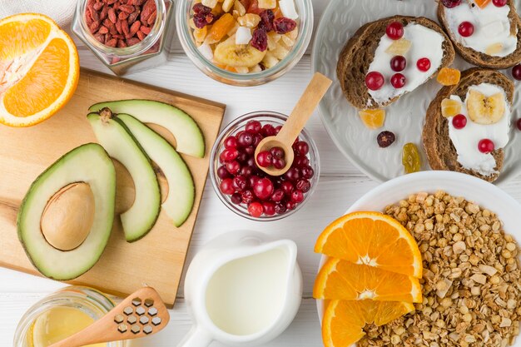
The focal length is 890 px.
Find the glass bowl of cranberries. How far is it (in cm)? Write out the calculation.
Pixel: (252, 179)
Endpoints: (218, 137), (305, 201)
Size in pixels = √((305 − 218)² + (201 − 137)²) = 108 px
Real size ≈ 8.1 cm
Depth = focal length × real size / size in pixels = 890 × 8.1 / 108 = 66.8 cm
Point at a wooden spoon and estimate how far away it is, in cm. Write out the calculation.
Pixel: (295, 123)
Endpoints: (265, 171), (325, 76)
Size in pixels = √((325 − 265)² + (171 − 76)²) = 112 px
Real size ≈ 8.3 cm
Depth = focal length × real size / size in pixels = 890 × 8.3 / 112 = 66.0 cm
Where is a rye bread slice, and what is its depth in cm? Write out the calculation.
Pixel: (365, 55)
Endpoints: (339, 81), (434, 22)
Size in pixels = √((434 − 339)² + (81 − 22)²) = 112 px
Real size ≈ 8.6 cm
Depth = focal length × real size / size in pixels = 890 × 8.6 / 112 = 68.3 cm
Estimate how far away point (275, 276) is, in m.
0.64
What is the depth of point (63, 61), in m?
0.67
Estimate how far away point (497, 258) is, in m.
0.66
